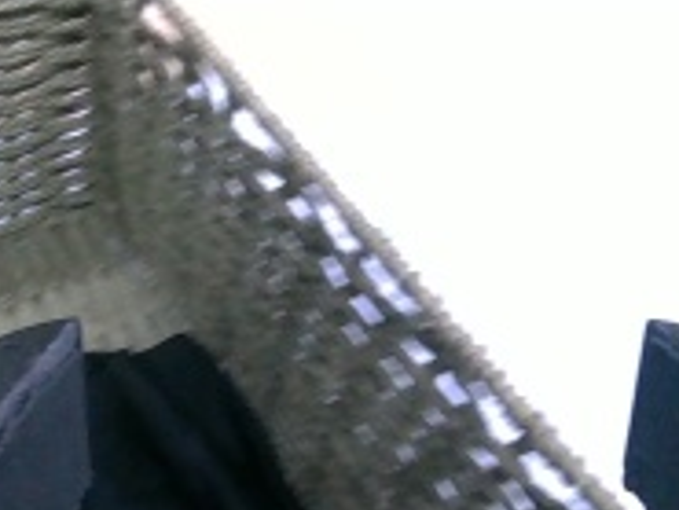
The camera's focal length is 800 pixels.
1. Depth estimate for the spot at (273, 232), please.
0.20m
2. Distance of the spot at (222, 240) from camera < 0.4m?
yes
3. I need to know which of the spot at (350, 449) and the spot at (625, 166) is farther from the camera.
the spot at (625, 166)
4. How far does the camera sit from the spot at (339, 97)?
0.40m
